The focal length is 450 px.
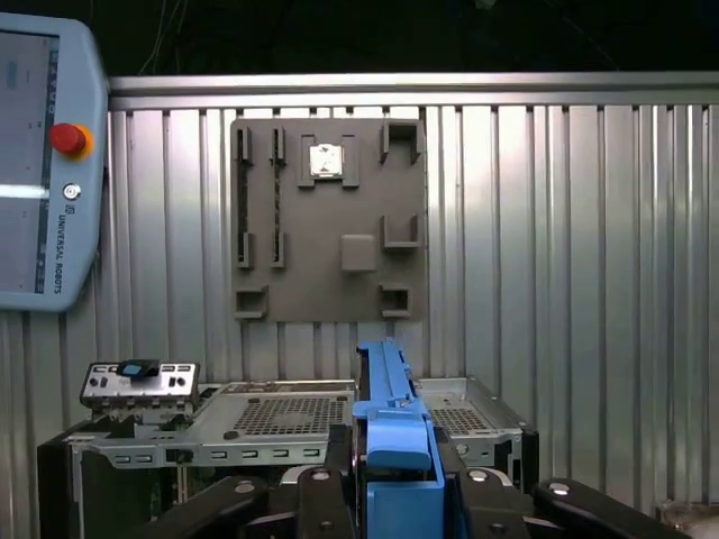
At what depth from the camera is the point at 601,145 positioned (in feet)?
1.594

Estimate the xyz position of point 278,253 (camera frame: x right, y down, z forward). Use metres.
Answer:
(-0.084, -0.023, 0.456)

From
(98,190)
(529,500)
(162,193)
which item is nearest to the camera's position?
(529,500)

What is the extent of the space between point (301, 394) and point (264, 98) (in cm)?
31.3

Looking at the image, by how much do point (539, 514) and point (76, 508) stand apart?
34.2 cm

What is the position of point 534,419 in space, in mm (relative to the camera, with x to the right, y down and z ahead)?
(194, 160, 490)

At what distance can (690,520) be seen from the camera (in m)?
0.489

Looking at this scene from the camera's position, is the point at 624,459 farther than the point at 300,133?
Yes

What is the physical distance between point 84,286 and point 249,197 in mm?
205

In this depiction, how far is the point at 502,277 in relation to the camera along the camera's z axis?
0.486 metres

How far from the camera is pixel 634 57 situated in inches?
51.75

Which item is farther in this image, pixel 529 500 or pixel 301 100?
pixel 301 100

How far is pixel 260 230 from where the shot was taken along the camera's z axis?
1.538 ft

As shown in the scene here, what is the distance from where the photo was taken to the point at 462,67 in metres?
1.303

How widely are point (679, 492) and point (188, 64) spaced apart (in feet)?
4.750

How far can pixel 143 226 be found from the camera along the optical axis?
1.562 feet

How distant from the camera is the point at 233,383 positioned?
0.470 metres
